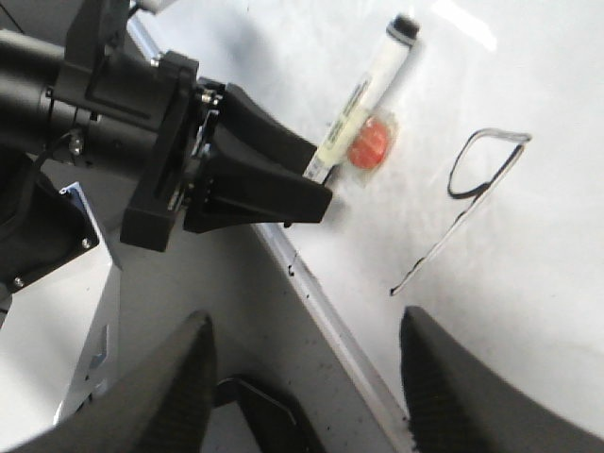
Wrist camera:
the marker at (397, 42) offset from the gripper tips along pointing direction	5.2 inches
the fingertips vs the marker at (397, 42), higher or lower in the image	lower
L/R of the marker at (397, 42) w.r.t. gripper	right
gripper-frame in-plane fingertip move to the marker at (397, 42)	1.7 inches to the right, 2.8 inches up
